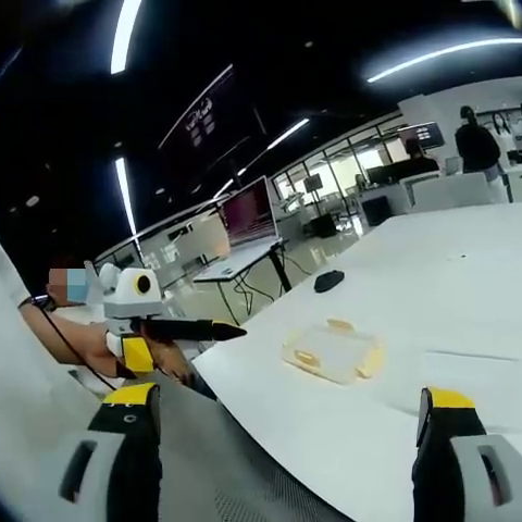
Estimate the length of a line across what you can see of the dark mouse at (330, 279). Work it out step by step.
Real size ~ 9.7 cm
Edges: (314, 287), (343, 273)
Apparent size = sqrt((343 - 314)**2 + (287 - 273)**2) = 32 px
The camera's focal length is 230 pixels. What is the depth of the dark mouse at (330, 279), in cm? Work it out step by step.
Distance from the camera = focal length * real size / apparent size = 230 * 9.7 / 32 = 69.7 cm
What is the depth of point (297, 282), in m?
3.322
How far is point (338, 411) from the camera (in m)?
0.262
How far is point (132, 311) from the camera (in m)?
0.241
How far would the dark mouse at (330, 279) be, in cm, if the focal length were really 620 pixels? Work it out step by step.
Distance from the camera = focal length * real size / apparent size = 620 * 9.7 / 32 = 187.9 cm
